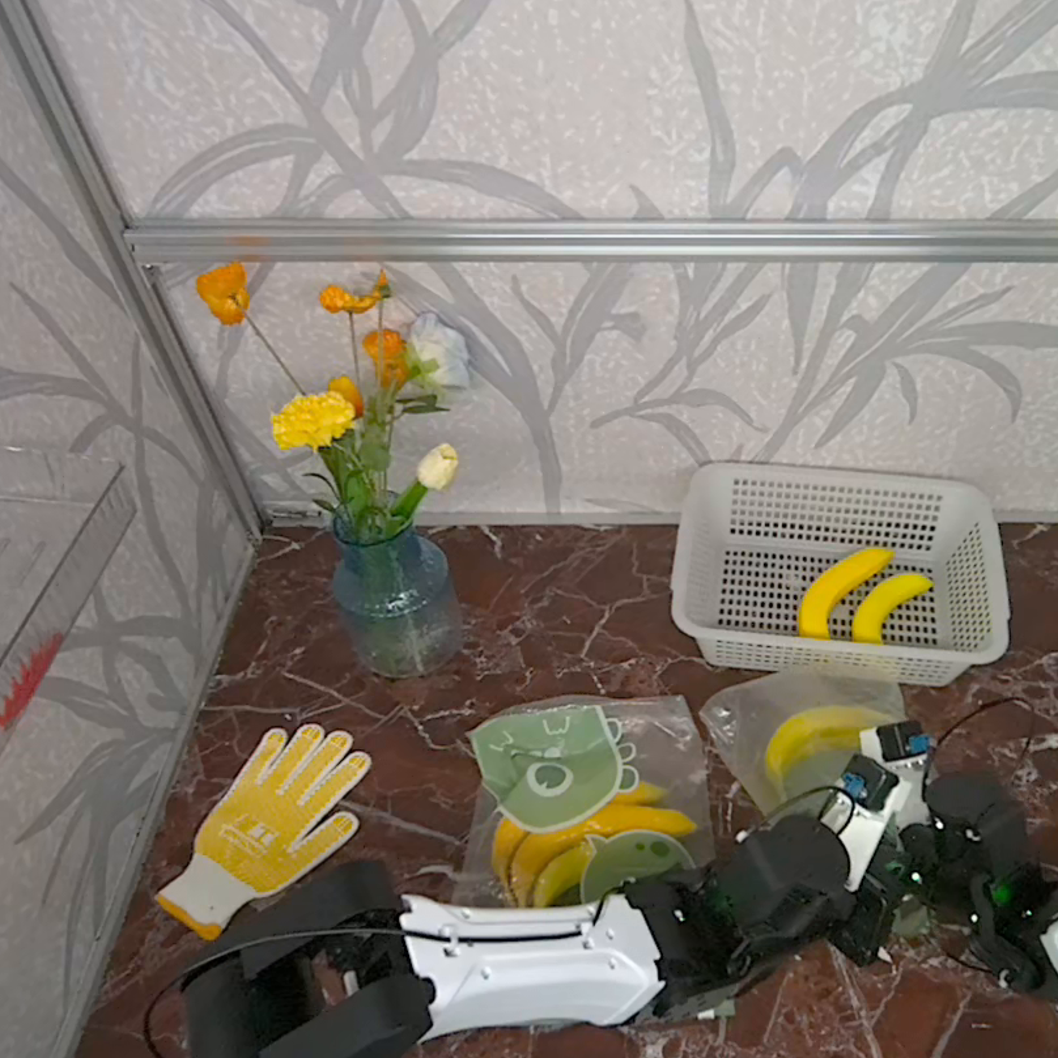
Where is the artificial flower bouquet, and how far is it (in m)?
(349, 425), 0.881 m
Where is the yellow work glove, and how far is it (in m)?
(280, 819), 0.958 m
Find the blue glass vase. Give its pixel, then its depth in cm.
(395, 600), 100.2 cm
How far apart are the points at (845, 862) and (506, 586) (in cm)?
65.6
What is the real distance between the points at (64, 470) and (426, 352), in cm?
35.7
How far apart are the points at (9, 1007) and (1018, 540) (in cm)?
116.3
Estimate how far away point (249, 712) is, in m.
1.056
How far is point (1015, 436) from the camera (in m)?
1.187
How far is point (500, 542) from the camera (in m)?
1.215
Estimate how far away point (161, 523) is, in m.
1.073
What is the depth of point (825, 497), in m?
1.150
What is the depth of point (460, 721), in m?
1.049
